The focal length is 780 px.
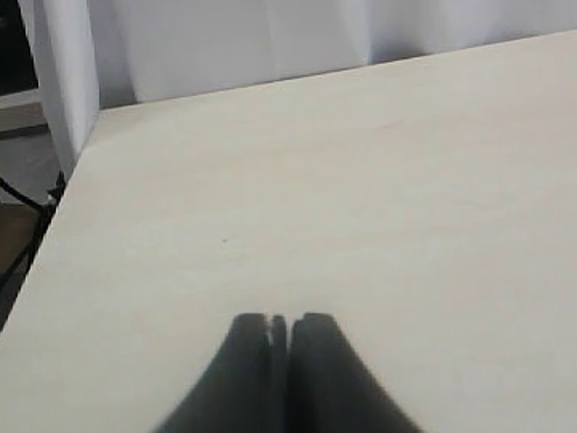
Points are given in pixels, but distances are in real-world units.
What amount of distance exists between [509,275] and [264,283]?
0.436ft

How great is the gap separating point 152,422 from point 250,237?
145mm

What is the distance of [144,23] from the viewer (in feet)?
2.113

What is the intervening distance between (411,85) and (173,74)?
203 millimetres

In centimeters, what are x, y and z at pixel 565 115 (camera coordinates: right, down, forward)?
(18.8, -6.8, 53.3)

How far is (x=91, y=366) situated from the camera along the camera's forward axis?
1.360ft

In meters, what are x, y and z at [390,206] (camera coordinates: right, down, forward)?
(0.063, -0.006, 0.483)

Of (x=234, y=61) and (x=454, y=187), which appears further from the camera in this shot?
(x=234, y=61)

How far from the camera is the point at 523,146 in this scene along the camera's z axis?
512mm

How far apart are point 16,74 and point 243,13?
270mm

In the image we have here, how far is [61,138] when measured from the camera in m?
0.659

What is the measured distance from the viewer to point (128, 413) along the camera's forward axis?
0.382 metres

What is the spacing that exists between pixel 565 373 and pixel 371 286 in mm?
111

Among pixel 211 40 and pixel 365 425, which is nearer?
pixel 365 425

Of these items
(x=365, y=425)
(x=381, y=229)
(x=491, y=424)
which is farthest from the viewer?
(x=381, y=229)

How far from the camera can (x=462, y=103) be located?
1.893ft

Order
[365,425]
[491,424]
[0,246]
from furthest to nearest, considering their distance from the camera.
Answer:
[0,246] > [491,424] > [365,425]

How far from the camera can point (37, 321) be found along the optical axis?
454mm

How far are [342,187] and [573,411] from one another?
22.1 centimetres

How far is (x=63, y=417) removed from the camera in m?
0.388

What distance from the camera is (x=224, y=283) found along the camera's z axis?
0.451 metres

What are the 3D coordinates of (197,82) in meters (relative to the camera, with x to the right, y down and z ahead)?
(-0.078, -0.115, 0.672)
